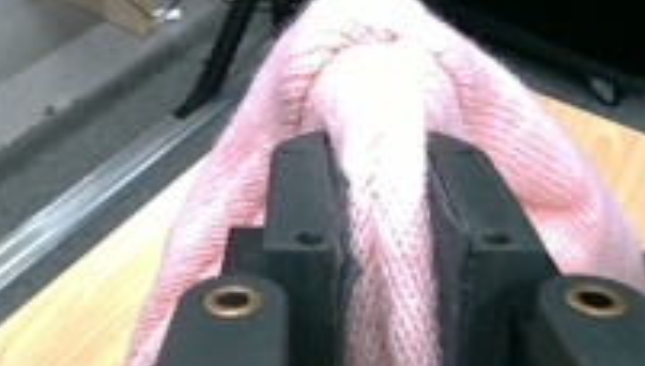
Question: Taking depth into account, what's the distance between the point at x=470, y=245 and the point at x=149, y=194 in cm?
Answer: 131 centimetres

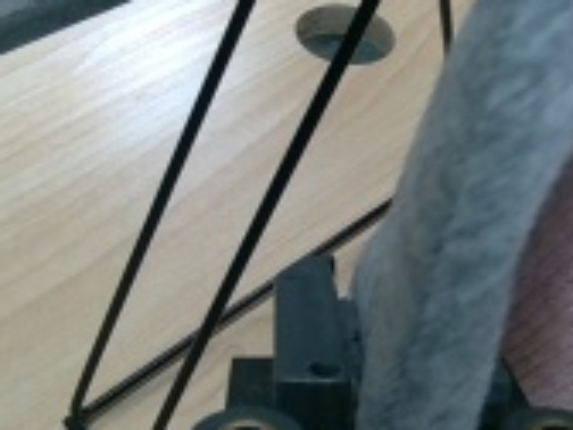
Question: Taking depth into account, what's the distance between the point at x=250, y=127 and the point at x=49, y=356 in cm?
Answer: 13 centimetres

